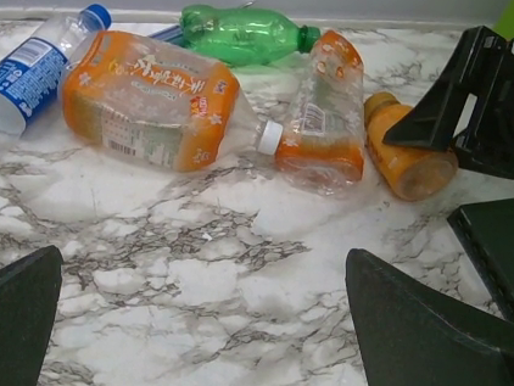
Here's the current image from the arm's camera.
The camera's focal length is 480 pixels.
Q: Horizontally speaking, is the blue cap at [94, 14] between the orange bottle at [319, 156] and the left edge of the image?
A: yes
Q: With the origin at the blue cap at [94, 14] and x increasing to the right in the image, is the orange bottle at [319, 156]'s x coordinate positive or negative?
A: positive
